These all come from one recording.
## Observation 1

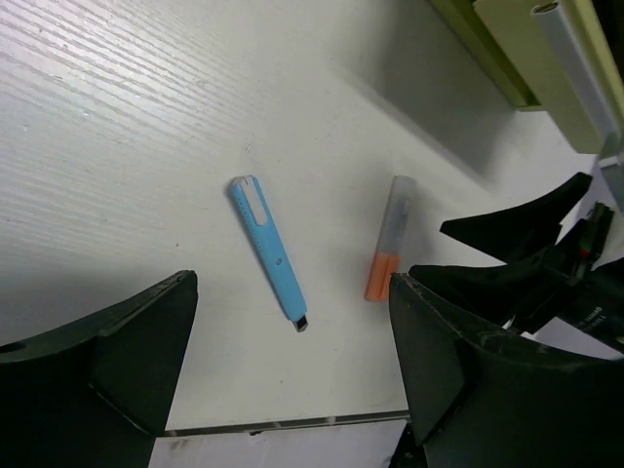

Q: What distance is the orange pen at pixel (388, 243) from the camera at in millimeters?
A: 351 millimeters
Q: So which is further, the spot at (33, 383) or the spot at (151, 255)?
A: the spot at (151, 255)
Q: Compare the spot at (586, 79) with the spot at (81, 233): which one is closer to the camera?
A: the spot at (81, 233)
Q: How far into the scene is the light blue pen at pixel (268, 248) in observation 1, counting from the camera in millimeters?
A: 269 millimeters
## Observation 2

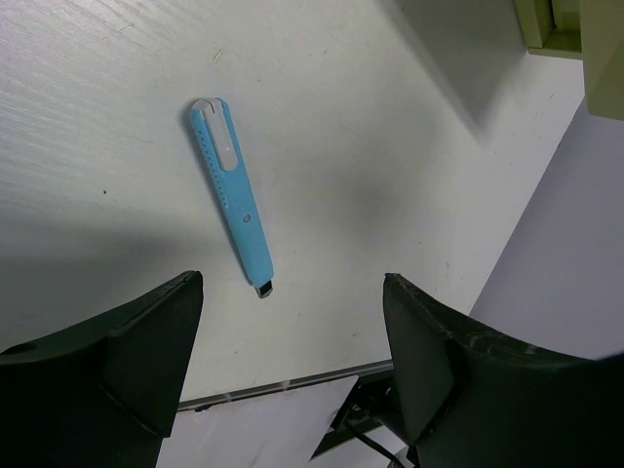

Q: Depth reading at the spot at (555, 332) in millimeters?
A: 650 millimeters
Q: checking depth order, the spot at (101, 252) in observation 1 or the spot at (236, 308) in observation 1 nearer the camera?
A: the spot at (101, 252) in observation 1
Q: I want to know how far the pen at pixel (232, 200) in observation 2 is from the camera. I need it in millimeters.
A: 199 millimeters
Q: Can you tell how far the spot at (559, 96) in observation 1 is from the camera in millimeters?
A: 291 millimeters
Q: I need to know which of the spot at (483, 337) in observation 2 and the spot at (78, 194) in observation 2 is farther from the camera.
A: the spot at (78, 194) in observation 2
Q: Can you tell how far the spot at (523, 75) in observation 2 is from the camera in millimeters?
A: 419 millimeters
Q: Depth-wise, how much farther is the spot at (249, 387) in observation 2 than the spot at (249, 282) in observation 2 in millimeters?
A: 51 millimeters
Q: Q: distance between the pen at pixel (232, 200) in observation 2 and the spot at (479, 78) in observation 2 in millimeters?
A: 279 millimeters
